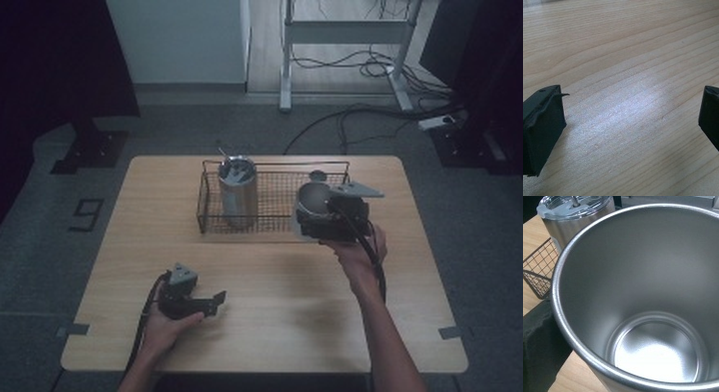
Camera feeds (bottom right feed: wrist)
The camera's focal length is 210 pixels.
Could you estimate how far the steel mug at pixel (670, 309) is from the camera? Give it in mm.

The range from the camera to the steel mug at pixel (670, 309) is 125 mm.

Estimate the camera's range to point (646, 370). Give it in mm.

The camera is separated from point (646, 370) by 109 mm.

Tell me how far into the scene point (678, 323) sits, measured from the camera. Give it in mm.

In this image, the depth of point (678, 323) is roughly 125 mm.

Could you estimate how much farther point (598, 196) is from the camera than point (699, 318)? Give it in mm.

Point (598, 196) is farther from the camera than point (699, 318) by 142 mm.

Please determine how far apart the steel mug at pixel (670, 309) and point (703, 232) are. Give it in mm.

A string stretched from the steel mug at pixel (670, 309) to point (703, 232) would measure 51 mm.

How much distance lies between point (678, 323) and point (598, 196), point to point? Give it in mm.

The real-world distance between point (678, 323) and point (598, 196) is approximately 199 mm.

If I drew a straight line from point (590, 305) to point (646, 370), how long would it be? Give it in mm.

Going straight from point (590, 305) to point (646, 370) covers 46 mm.

